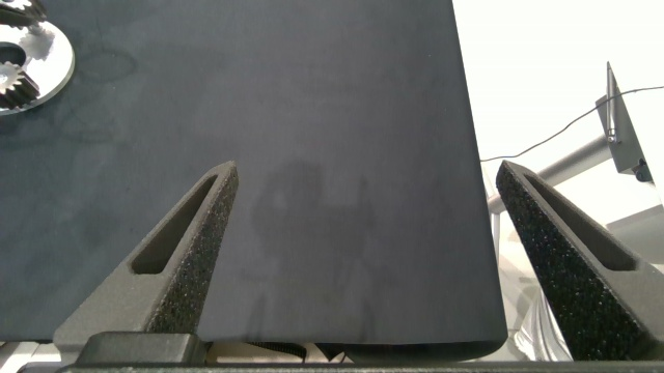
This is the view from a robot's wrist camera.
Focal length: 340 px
What is the distance between the disc @ x=47, y=68 and the metal stand @ x=623, y=135, measured point to point?
87.5 centimetres
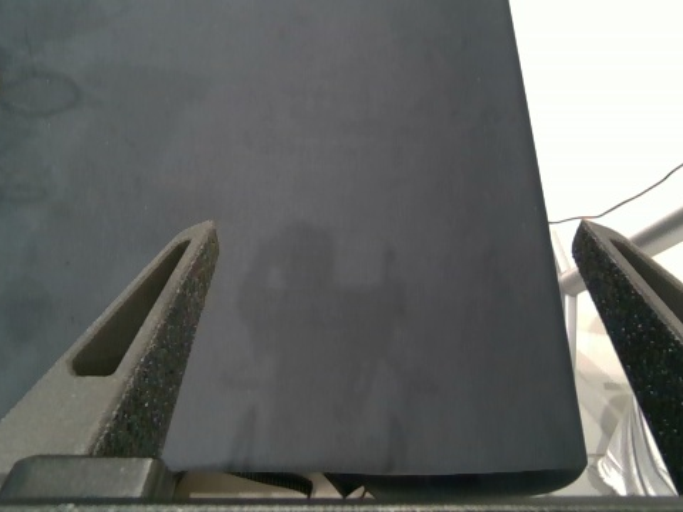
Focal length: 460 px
What is the distance between the spot at pixel x=605, y=394 and the spot at pixel x=256, y=452, measured point to point?
115.1 centimetres
